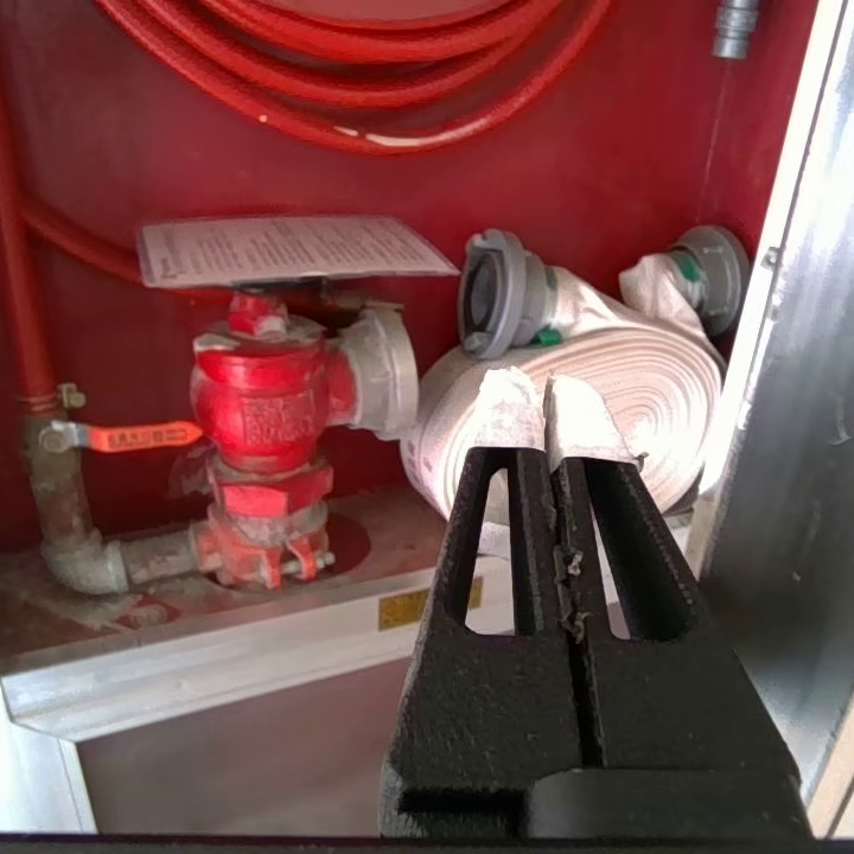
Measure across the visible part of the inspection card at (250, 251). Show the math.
Real span ≈ 20.1 cm
Opposite edges: (139, 256), (431, 244)
Span in the image = sqrt((431 - 139)^2 + (256 - 244)^2) = 292 px
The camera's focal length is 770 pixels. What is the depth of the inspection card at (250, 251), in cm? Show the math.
Depth = focal length * real span / span in the image = 770 * 20.1 / 292 = 53.0 cm
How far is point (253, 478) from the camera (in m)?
0.59
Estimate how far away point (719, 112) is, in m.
0.74
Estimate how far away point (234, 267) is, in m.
0.49
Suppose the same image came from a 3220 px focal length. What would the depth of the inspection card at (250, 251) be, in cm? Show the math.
Depth = focal length * real span / span in the image = 3220 * 20.1 / 292 = 221.7 cm
